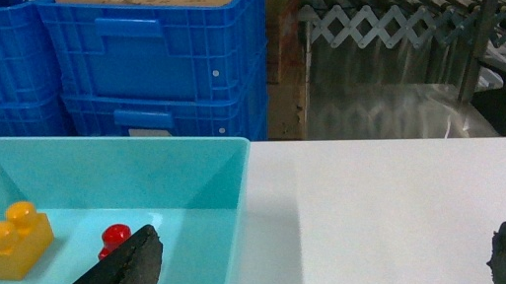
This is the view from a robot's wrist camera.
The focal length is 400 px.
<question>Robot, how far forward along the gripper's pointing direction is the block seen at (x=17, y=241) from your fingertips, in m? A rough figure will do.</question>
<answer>roughly 0.21m</answer>
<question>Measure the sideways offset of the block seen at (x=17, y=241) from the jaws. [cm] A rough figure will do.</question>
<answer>left by 28cm</answer>
